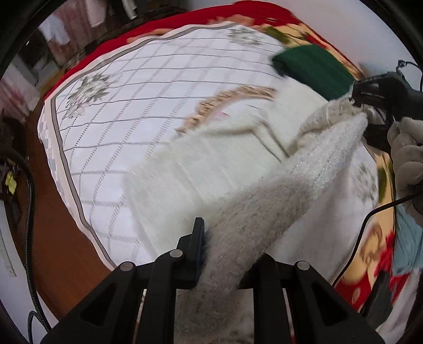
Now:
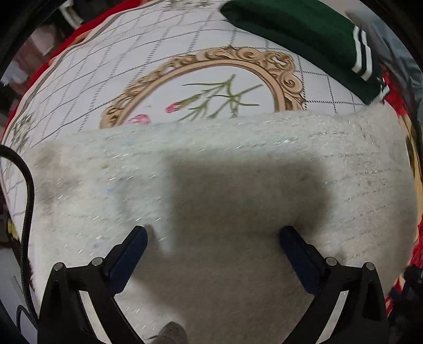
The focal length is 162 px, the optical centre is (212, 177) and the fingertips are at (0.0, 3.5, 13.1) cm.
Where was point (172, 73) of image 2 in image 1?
[242, 95]
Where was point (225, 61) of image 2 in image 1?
[269, 97]
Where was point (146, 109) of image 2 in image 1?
[229, 112]
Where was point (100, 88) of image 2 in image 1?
[192, 85]
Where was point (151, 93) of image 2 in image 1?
[231, 103]
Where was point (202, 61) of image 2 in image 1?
[258, 94]
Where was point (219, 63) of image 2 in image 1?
[266, 98]
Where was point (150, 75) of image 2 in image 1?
[229, 92]
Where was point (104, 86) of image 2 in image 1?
[196, 86]
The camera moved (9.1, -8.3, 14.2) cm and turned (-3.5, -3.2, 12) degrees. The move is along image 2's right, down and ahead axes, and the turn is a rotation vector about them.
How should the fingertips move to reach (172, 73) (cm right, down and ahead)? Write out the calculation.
In image 1: (242, 95)
Lens distortion: too large to triangulate
Depth by eye ≈ 16.3 cm
Right of the camera ≈ -4.9 cm
Down from the camera ≈ -12.7 cm
From the fingertips = (right, down, depth) - fingertips = (-4.9, -12.7, 16.3) - (0.0, 3.5, 13.1) = (-4.9, -16.2, 3.2) cm
Between the fingers? no
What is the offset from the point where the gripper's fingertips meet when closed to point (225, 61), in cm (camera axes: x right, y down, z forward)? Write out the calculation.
In image 1: (269, 97)
Lens distortion: too large to triangulate
Depth by eye ≈ 16.6 cm
Right of the camera ≈ 1.6 cm
Down from the camera ≈ -14.7 cm
From the fingertips = (right, down, depth) - fingertips = (1.6, -14.7, 16.6) - (0.0, 3.5, 13.1) = (1.6, -18.2, 3.5) cm
Between the fingers? no
